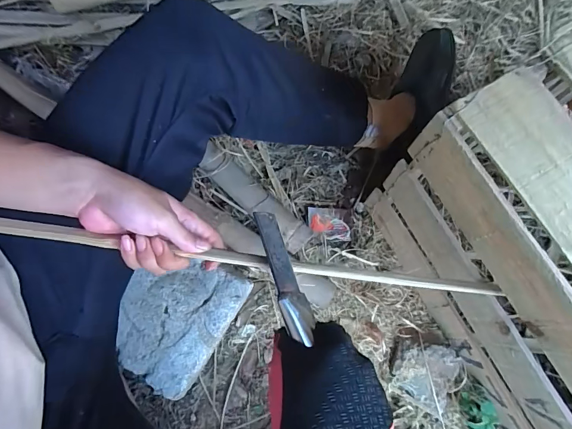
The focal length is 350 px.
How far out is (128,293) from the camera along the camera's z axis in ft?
1.71

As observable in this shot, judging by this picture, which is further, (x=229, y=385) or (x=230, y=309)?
(x=229, y=385)

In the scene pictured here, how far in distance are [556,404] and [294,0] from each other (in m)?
0.82

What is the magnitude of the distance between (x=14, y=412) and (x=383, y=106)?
0.63m

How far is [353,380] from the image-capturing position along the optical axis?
0.29m

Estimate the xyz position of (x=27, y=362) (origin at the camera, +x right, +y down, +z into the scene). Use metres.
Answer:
(-0.229, 0.131, 0.314)

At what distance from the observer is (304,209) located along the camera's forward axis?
68.9 cm

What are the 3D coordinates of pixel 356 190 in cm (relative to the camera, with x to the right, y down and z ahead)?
(14.0, -4.8, 71.1)

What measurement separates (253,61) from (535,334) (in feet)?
1.47

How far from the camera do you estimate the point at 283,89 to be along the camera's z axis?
47.5 centimetres

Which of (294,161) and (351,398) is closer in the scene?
(351,398)

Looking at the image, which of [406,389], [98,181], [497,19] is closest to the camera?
[98,181]

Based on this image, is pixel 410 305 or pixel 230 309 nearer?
pixel 230 309

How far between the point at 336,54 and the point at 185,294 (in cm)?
60.4

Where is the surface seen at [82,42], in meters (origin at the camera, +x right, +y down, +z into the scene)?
(-0.395, -0.334, 0.690)

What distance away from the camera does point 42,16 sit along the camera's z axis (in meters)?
0.70

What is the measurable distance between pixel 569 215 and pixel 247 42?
15.24 inches

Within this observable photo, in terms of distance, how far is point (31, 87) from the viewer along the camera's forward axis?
67.6 centimetres

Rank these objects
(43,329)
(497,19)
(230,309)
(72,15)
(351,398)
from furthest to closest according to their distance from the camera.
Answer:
1. (497,19)
2. (72,15)
3. (230,309)
4. (43,329)
5. (351,398)

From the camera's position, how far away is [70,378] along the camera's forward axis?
373mm

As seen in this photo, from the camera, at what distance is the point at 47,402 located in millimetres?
359

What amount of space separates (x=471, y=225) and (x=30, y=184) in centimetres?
44.3

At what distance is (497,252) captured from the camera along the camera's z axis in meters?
0.38
